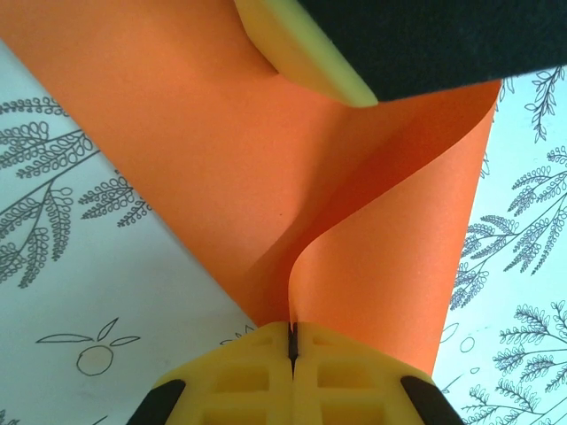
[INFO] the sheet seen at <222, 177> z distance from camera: 0.089 m
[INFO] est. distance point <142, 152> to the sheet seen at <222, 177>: 0.020 m
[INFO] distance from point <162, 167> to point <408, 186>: 0.066 m
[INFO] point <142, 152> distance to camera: 0.082 m
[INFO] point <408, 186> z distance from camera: 0.096 m
